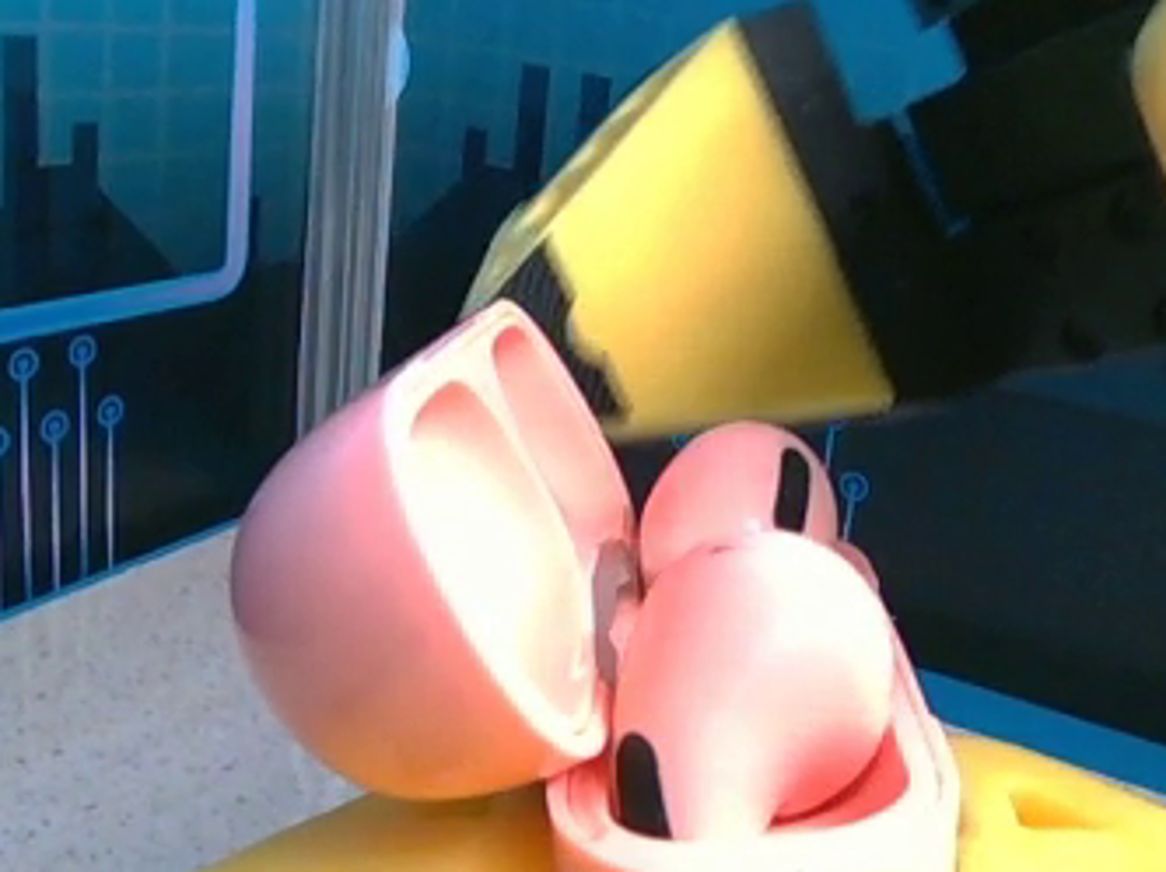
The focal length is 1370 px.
For the pink earbud near (761, 656) to be kept by the crop, which half of the frame should be trimmed off, left or right?
Left
Setting something down next to the lid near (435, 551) but not between the pink earbud near (761, 656) and the lid, which side of the lid should it go, right or left?
Left
